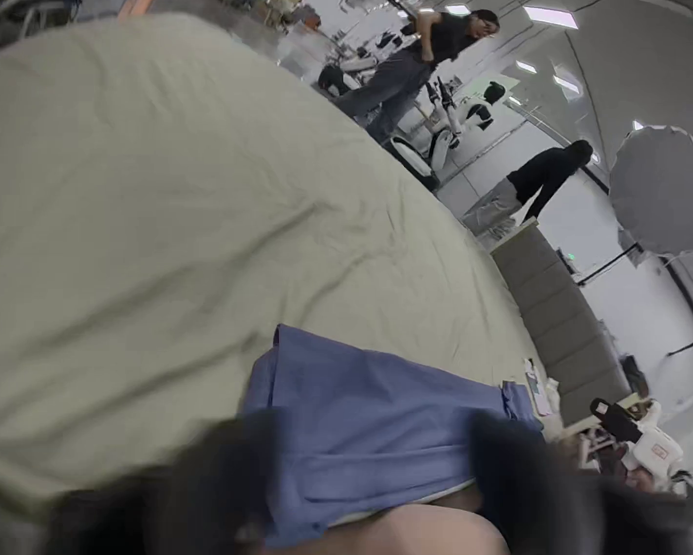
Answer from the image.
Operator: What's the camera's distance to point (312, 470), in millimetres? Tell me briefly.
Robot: From where the picture was taken, point (312, 470) is about 172 mm away.
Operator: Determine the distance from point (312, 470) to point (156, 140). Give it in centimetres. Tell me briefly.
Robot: Measured in 3D, the distance from point (312, 470) to point (156, 140) is 36.9 cm.
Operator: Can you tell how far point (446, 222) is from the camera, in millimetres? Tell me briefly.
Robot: The camera sees point (446, 222) at a depth of 1099 mm.
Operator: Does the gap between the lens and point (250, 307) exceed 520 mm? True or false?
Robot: False.
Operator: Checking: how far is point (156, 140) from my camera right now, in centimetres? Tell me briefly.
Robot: Relative to the camera, point (156, 140) sits at a depth of 25.0 cm.
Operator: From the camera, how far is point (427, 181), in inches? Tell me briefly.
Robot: Point (427, 181) is at a depth of 107.4 in.
